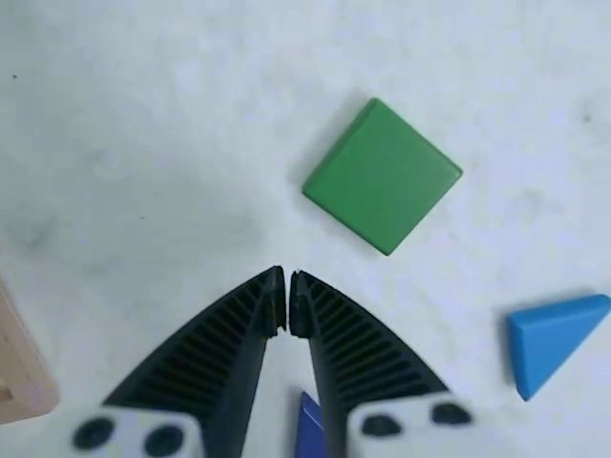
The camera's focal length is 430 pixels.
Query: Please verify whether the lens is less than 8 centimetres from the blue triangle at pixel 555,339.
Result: nope
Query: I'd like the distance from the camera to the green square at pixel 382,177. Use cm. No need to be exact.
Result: About 13 centimetres from the camera.
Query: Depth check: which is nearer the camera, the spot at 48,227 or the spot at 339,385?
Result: The spot at 339,385 is closest.
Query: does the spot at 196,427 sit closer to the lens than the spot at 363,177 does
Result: yep
